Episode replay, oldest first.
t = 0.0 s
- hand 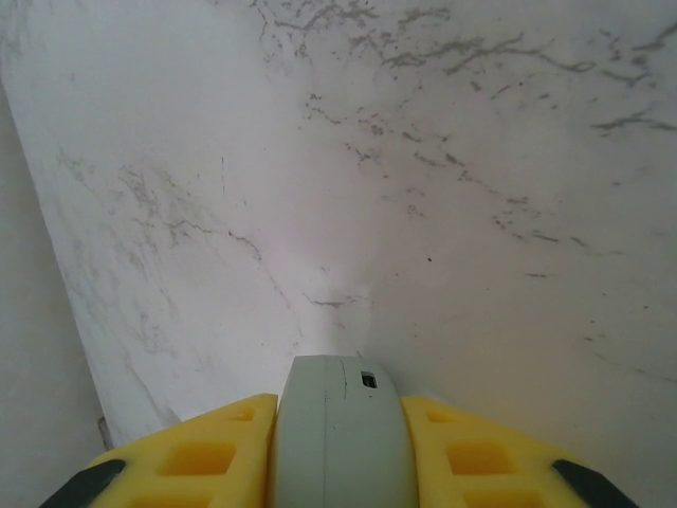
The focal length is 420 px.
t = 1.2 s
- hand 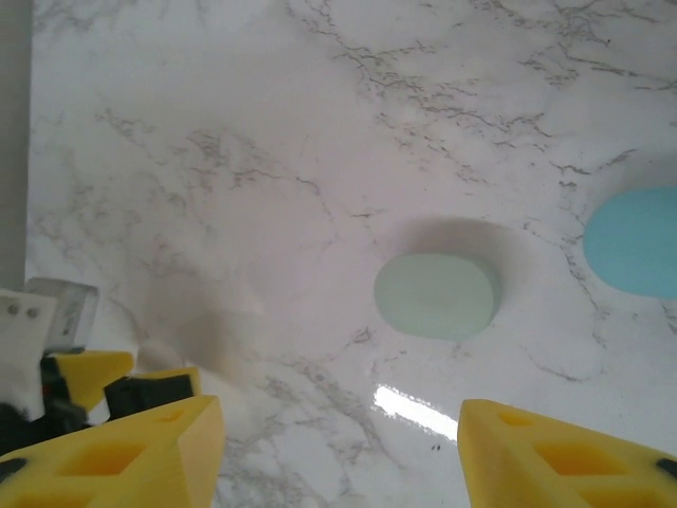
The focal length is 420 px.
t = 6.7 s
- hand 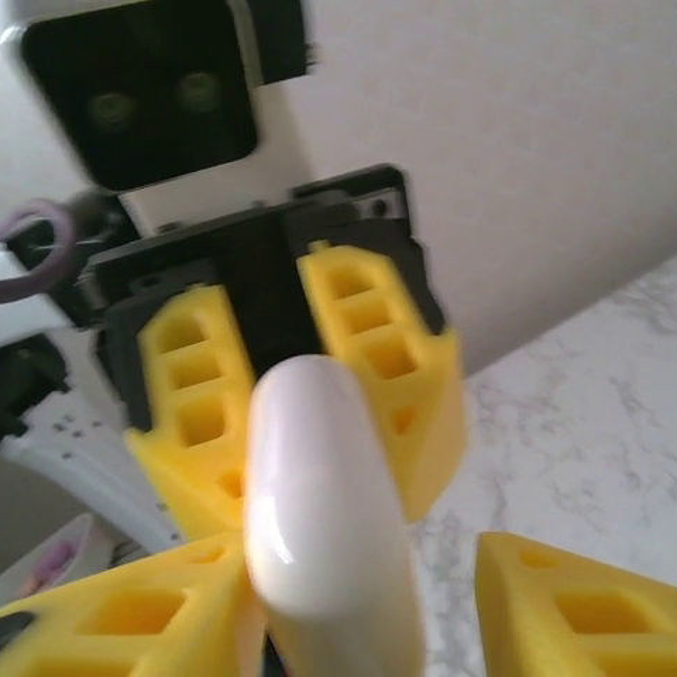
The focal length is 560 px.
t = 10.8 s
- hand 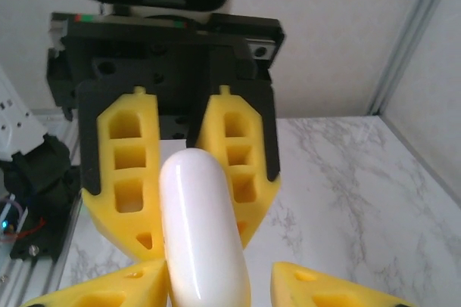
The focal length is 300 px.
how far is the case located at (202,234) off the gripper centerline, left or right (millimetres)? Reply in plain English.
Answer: About 5 mm left.
